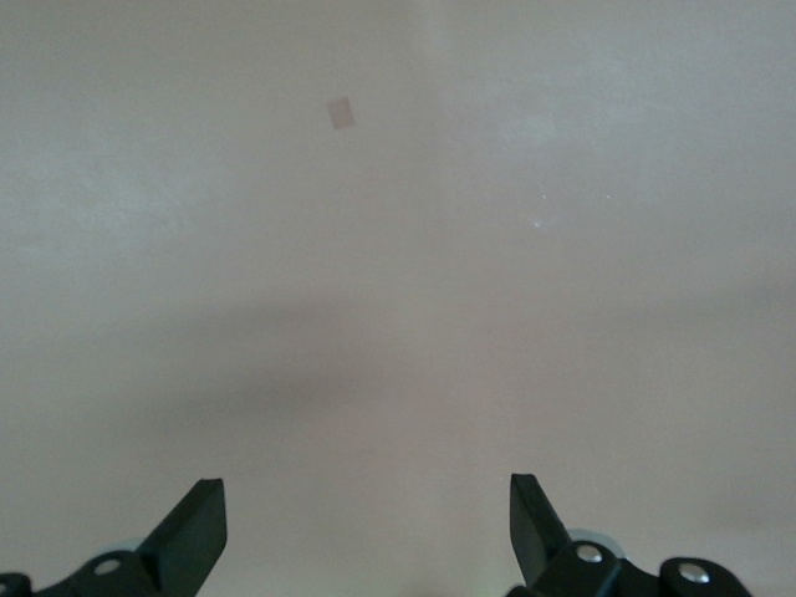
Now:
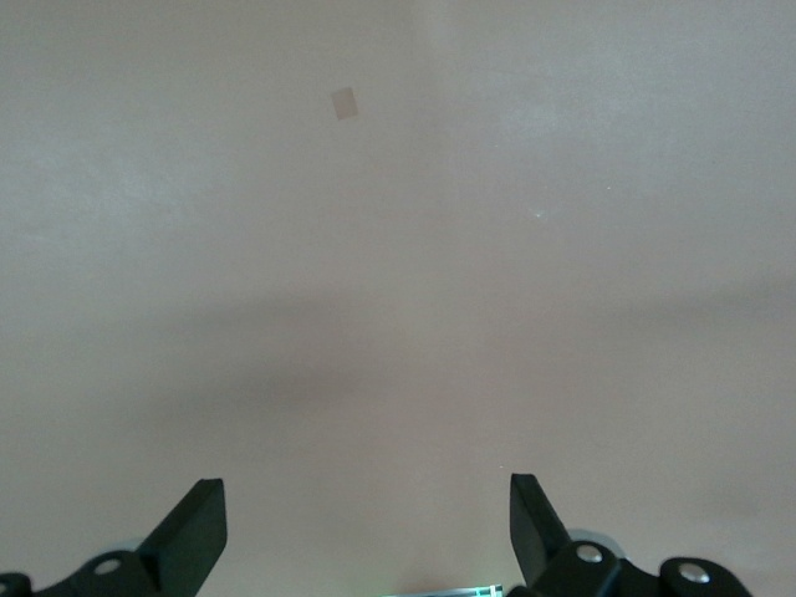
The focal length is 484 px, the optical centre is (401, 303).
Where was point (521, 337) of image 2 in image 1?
[521, 348]
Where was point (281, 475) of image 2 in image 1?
[278, 489]
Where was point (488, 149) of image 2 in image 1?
[486, 159]
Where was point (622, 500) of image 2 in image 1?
[624, 513]
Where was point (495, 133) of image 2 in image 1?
[493, 143]
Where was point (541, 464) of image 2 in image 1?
[542, 471]
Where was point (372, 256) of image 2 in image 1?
[369, 267]
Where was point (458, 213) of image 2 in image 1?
[456, 223]
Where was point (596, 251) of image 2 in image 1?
[595, 261]
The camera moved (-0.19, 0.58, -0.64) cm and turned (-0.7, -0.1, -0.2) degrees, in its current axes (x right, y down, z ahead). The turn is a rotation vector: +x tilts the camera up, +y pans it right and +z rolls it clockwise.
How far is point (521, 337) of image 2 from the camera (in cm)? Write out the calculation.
In image 1: (521, 348)
Lens distortion: small
Without the rotation = (521, 348) rotated by (0.7, 0.1, 0.2) degrees = (522, 342)
Disparity in y = 342 - 337 = 5 px, too small to triangulate
Estimated depth ≈ 57.7 cm
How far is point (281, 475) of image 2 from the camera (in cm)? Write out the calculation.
In image 1: (278, 489)
Lens distortion: small
Without the rotation = (278, 489) rotated by (0.7, 0.1, 0.2) degrees = (279, 482)
Disparity in y = 482 - 475 = 7 px, too small to triangulate
Estimated depth ≈ 62.5 cm
